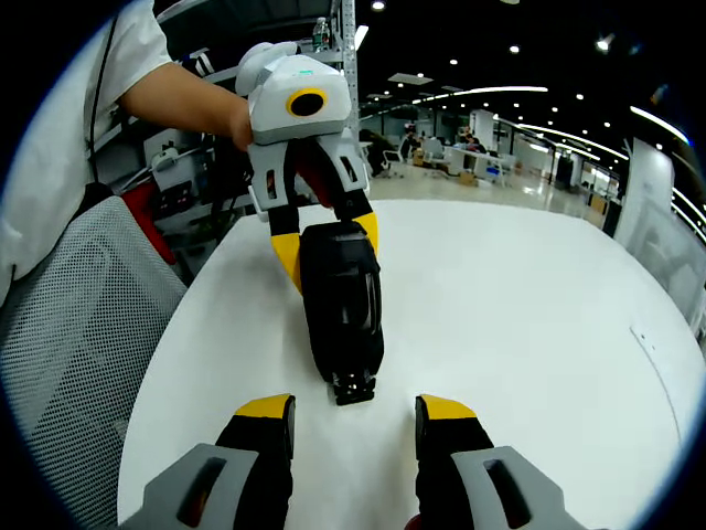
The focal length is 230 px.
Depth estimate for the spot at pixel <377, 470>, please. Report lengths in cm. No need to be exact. Approx. 10 cm.
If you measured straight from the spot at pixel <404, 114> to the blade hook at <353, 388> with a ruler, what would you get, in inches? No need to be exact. Approx. 245 in.
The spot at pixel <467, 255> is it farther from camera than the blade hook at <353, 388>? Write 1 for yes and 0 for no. 1
